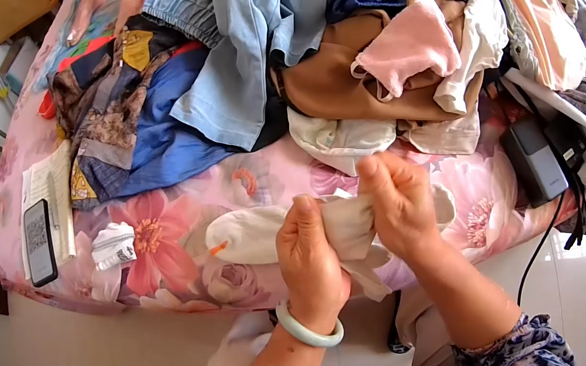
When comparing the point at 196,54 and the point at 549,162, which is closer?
the point at 549,162

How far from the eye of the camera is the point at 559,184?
1.028ft

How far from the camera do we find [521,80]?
1.128 ft

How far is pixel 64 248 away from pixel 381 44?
578 mm

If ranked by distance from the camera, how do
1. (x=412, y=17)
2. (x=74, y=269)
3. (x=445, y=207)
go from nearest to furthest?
(x=412, y=17)
(x=445, y=207)
(x=74, y=269)

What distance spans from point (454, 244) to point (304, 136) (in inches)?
9.88

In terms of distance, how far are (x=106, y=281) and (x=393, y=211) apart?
423 millimetres

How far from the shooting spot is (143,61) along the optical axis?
16.84 inches

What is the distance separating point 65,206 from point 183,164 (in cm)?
25.3

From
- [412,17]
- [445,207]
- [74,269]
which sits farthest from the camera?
[74,269]

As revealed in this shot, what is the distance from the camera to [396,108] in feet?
1.13

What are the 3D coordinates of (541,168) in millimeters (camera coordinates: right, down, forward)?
(348, -5, 324)

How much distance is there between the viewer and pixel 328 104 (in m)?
0.38

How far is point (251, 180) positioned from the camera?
1.385 ft

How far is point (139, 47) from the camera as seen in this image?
1.433 feet

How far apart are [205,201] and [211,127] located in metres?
0.11

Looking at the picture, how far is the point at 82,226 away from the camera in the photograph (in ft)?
1.41

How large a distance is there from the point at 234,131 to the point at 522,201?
17.76 inches

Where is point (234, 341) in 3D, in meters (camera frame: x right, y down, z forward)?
(-0.088, 0.244, 0.412)

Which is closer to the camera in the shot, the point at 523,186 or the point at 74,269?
the point at 523,186

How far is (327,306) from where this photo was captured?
0.891ft

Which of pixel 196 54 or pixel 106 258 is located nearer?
pixel 106 258

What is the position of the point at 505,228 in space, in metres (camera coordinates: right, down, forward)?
(0.297, 0.076, 0.353)
